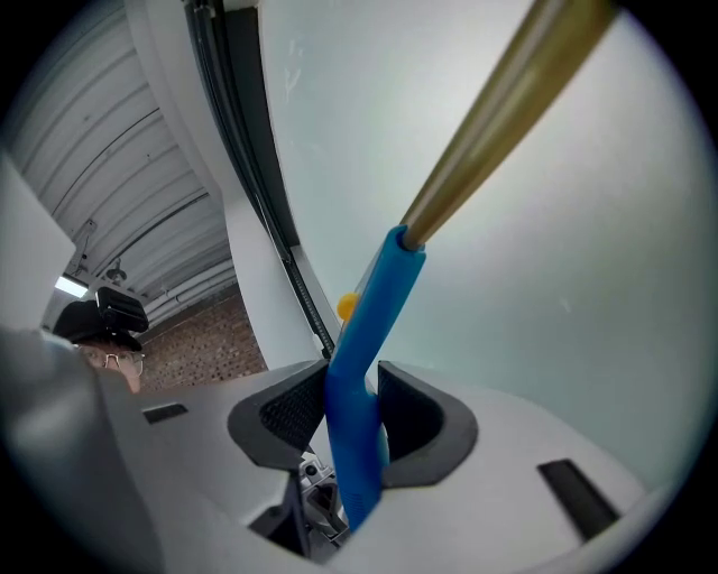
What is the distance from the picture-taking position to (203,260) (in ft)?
4.757

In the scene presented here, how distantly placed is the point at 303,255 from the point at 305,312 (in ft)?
0.785

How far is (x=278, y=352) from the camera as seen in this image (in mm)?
636

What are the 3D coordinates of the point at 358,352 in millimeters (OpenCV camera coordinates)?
(0, 31, 73)

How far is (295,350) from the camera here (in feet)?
2.129

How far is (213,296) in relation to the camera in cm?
154.4

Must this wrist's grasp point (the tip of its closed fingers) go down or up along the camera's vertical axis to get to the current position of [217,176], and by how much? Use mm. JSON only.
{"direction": "up", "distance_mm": 687}

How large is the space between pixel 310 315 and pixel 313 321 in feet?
0.088

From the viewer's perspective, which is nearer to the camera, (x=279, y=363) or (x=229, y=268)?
(x=279, y=363)

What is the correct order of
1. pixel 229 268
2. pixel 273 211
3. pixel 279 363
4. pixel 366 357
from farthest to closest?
1. pixel 229 268
2. pixel 279 363
3. pixel 273 211
4. pixel 366 357

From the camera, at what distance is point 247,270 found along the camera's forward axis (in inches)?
28.11

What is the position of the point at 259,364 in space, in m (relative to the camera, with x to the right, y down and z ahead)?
(-0.989, 0.799, 1.455)

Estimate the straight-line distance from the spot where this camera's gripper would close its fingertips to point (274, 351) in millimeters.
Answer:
670

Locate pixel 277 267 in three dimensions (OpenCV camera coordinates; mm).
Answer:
(-378, -80, 739)

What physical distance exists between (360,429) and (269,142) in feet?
1.618

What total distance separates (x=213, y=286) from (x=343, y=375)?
6.621 ft

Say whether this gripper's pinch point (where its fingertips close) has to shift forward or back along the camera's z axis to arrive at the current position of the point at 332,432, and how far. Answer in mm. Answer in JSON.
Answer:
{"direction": "back", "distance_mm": 27}

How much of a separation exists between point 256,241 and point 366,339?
897mm

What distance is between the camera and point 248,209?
2.665ft

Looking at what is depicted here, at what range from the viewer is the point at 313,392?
0.078 meters

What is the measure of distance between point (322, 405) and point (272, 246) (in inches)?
32.83

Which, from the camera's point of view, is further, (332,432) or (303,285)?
(303,285)

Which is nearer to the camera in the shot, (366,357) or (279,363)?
(366,357)

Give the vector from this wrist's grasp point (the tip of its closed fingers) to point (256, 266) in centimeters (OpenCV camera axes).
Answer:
(-47.8, -14.0, 62.1)

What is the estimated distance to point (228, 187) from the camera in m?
0.818

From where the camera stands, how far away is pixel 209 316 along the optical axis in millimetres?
1473

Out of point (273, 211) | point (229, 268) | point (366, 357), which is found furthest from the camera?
point (229, 268)
